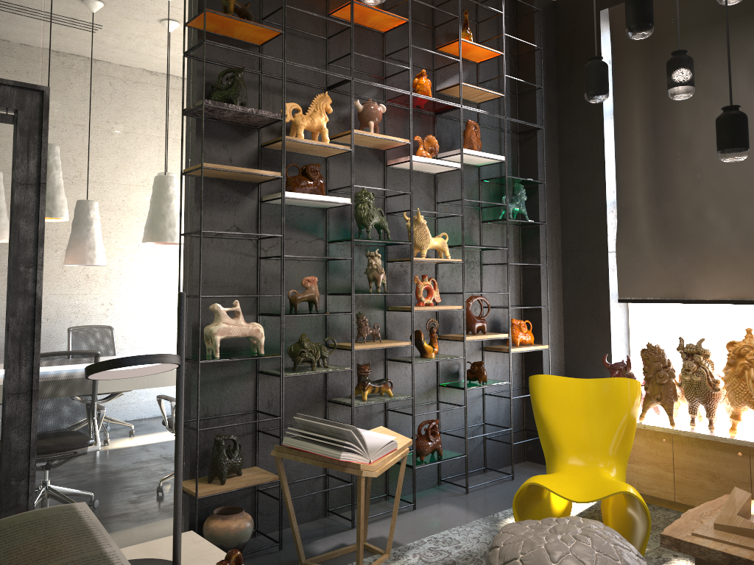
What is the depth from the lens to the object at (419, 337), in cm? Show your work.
Edges: (430, 318), (430, 358)
Real size across the view ≈ 27.6 cm
Size in pixels = 358 - 318 = 40 px
Focal length ≈ 650 px
Depth = focal length · real size / size in pixels = 650 · 27.6 / 40 = 448.5 cm
